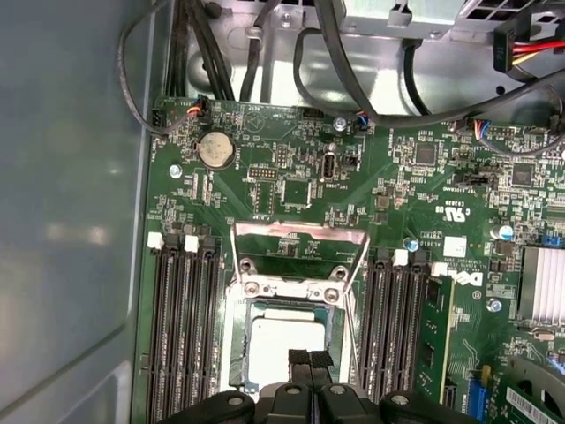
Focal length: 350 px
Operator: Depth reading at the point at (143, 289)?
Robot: The camera is separated from the point at (143, 289) by 0.207 m.
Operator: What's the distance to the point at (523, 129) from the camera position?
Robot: The image puts the point at (523, 129) at a depth of 0.204 m.
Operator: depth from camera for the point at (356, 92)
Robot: The distance between the lens and the point at (356, 92) is 0.160 m.
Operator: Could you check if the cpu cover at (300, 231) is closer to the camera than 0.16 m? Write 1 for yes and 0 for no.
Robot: 0
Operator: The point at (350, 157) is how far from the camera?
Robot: The camera is separated from the point at (350, 157) by 0.197 m.
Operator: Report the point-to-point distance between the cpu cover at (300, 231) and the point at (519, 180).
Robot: The estimated distance from the point at (519, 180) to the cpu cover at (300, 231) is 0.133 m.
